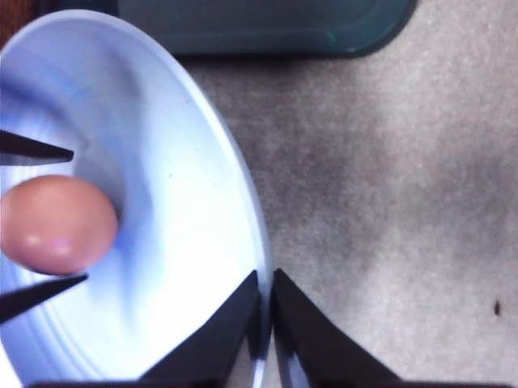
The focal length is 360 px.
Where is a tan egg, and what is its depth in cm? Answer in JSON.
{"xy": [58, 221], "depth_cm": 14.8}
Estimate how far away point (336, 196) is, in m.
0.162
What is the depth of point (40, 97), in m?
0.167
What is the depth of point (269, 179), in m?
0.179
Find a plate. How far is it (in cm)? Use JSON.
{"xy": [92, 88], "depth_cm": 15.6}
